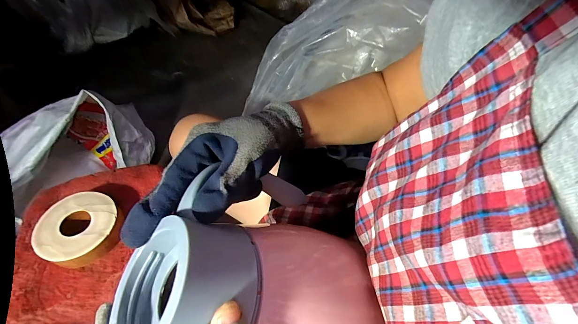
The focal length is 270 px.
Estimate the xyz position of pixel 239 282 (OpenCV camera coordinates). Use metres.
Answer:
(-0.029, 0.070, 0.157)

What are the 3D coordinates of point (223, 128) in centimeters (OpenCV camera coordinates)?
(-5.4, -2.7, 22.2)

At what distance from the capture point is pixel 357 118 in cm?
32.3

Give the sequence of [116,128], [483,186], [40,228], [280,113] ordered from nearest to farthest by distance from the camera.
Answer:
1. [483,186]
2. [280,113]
3. [40,228]
4. [116,128]

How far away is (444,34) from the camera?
9.79 inches

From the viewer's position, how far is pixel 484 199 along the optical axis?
13.4 cm

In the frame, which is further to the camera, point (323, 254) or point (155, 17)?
point (155, 17)

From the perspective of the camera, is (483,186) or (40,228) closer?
(483,186)

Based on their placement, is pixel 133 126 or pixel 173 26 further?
pixel 173 26

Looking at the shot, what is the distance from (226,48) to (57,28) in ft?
2.248

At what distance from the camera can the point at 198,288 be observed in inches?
5.64

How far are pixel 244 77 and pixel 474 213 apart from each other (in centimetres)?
123.1

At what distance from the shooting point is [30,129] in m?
0.658

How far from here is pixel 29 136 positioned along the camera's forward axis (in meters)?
0.655

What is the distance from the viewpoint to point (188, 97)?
4.107 feet

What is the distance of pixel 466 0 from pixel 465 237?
21.0 centimetres

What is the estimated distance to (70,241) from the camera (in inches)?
13.87

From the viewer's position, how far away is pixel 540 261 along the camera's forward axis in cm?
10.5

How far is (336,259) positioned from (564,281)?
15.6cm

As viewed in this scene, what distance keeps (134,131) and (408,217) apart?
0.831m

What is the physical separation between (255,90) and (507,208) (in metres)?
0.635

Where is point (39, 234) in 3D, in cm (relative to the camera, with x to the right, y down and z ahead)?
(-32.7, 9.5, 35.5)

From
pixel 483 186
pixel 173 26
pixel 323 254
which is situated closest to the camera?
pixel 483 186
